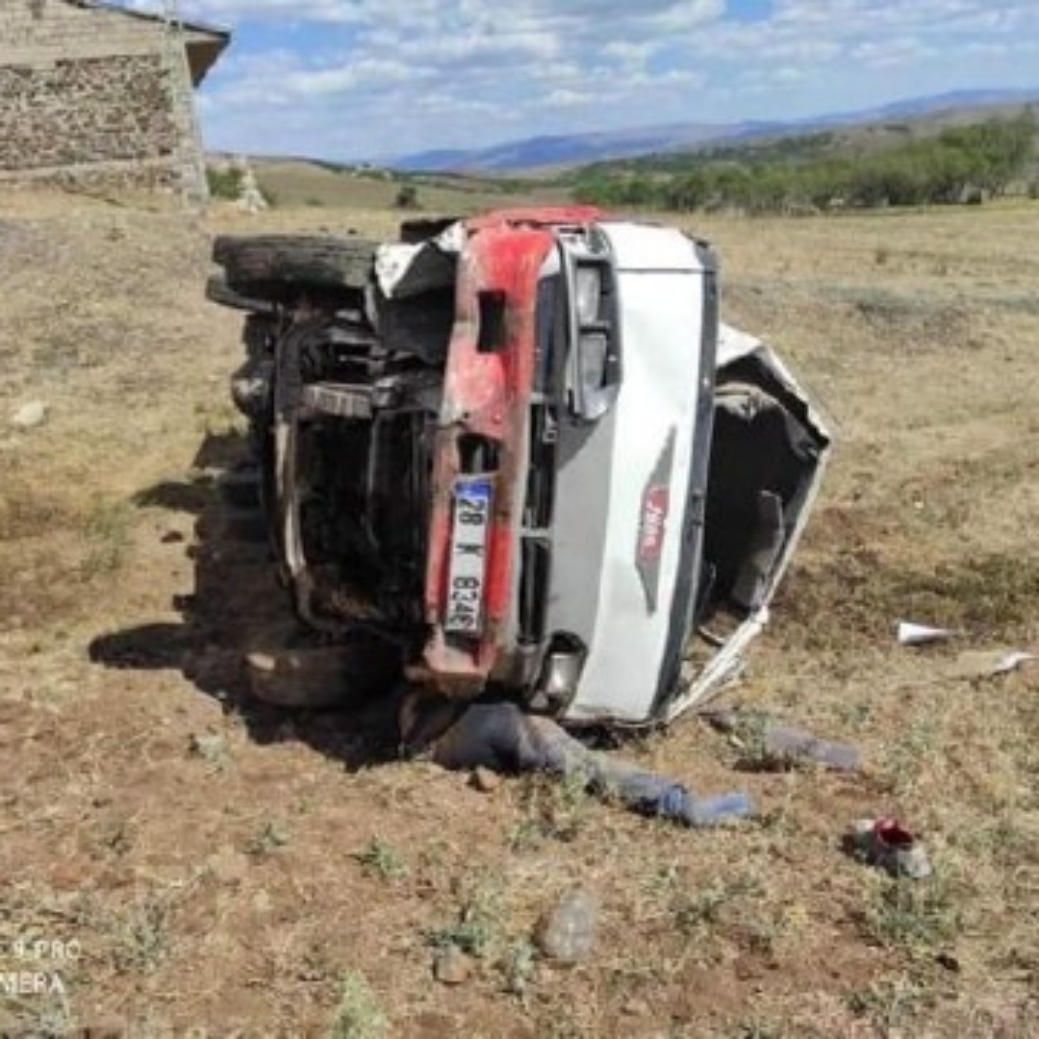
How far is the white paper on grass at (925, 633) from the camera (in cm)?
527.0
